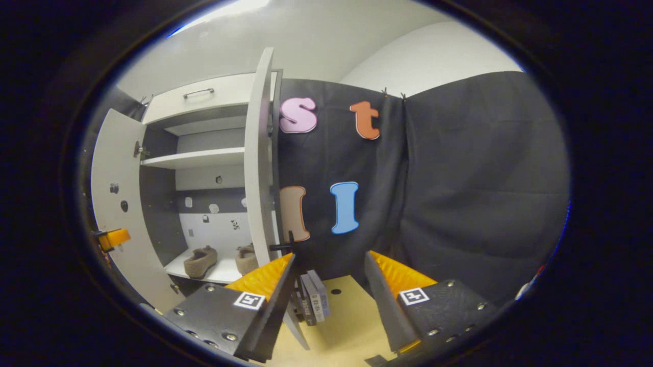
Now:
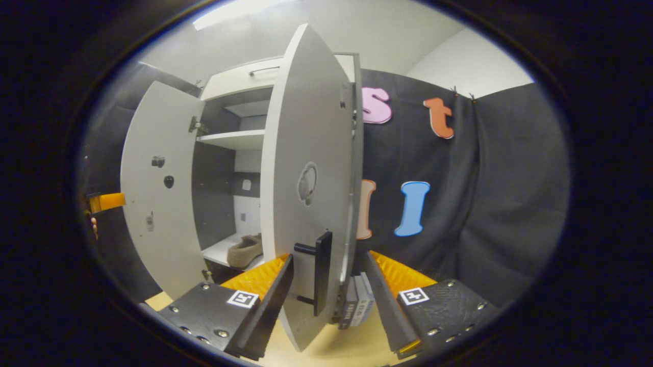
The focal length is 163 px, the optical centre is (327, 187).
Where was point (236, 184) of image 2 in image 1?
[179, 202]
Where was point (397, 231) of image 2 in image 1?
[334, 230]
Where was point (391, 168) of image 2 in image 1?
[318, 173]
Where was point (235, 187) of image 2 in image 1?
[179, 205]
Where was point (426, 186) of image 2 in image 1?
[355, 185]
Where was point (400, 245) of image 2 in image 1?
[339, 242]
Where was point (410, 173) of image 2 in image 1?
[337, 175]
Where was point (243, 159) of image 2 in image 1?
[182, 177]
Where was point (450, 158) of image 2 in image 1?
[377, 157]
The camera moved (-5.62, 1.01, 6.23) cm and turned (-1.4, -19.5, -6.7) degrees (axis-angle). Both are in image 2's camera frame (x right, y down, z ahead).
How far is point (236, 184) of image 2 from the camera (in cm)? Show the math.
Same point in image 1: (179, 202)
Lens distortion: too large to triangulate
Estimated depth: about 65.7 cm
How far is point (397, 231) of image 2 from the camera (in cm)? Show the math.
Same point in image 1: (334, 230)
Lens distortion: too large to triangulate
Estimated depth: about 71.9 cm
